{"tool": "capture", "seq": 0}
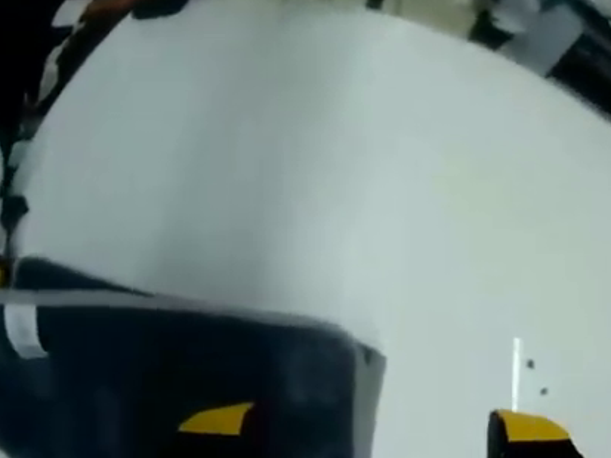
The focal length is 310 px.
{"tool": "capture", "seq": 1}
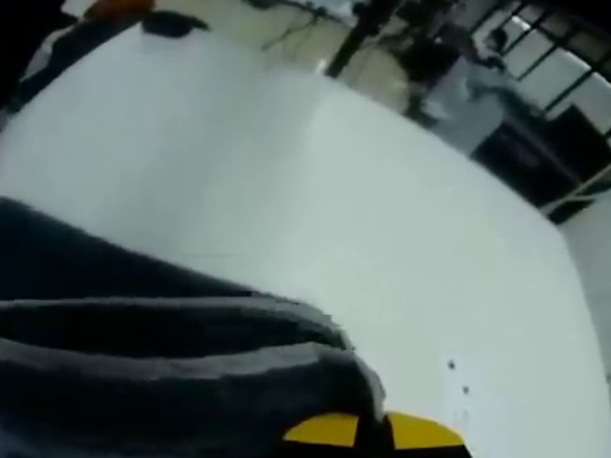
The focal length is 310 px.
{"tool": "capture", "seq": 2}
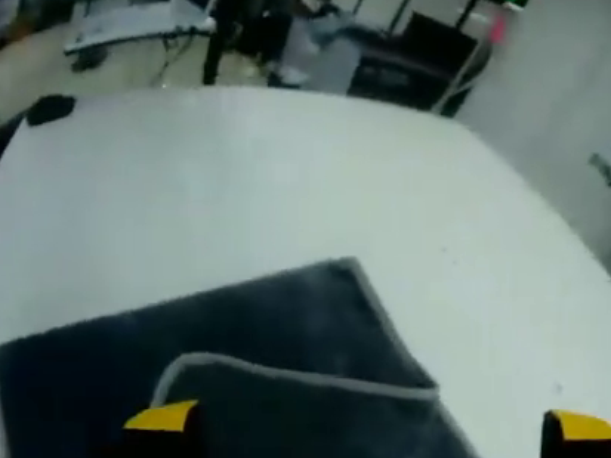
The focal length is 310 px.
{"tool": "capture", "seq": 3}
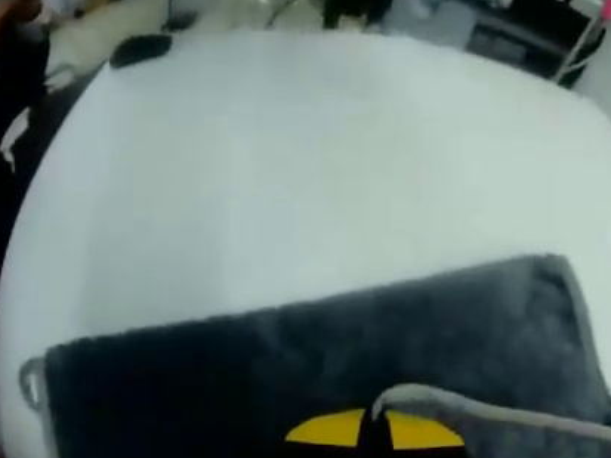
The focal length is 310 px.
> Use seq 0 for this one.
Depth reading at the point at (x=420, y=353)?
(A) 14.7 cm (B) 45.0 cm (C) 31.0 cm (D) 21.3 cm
D
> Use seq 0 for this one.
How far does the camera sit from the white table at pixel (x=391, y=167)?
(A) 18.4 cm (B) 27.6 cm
B
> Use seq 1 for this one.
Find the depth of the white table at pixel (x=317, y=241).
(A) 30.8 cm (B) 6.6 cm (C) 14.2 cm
A
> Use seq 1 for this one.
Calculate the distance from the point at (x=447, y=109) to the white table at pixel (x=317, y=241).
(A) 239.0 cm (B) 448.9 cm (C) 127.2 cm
A
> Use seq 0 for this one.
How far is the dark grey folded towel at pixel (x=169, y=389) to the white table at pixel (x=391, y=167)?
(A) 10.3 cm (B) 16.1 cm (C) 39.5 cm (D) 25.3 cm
D
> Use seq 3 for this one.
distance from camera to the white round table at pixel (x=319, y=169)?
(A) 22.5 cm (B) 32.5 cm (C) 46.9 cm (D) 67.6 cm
A
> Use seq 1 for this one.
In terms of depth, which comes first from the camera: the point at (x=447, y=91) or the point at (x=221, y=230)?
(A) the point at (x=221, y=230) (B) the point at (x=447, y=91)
A
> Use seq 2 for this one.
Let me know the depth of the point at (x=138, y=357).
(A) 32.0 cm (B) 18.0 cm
B
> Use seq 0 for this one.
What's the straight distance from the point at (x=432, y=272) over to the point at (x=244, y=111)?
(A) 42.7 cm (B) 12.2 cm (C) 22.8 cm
C
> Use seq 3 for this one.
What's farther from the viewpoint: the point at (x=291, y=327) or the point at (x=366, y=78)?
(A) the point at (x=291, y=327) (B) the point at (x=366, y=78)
B
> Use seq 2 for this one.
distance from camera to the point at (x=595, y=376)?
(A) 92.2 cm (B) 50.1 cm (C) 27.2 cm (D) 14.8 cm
C
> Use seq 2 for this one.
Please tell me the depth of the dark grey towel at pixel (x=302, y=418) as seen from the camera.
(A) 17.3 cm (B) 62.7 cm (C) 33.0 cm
A
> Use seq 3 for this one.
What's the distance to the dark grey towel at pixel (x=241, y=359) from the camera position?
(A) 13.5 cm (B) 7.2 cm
A
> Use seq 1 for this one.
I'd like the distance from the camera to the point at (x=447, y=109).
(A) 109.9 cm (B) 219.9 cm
B
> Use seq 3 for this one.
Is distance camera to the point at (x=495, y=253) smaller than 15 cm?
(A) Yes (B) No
B
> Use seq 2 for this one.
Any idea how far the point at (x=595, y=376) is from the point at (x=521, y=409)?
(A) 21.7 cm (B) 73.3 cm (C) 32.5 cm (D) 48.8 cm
A
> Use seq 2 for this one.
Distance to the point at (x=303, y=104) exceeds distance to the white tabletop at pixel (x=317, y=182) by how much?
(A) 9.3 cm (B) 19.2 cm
B
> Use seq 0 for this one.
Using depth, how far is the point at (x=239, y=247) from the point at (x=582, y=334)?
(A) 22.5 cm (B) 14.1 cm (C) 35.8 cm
C
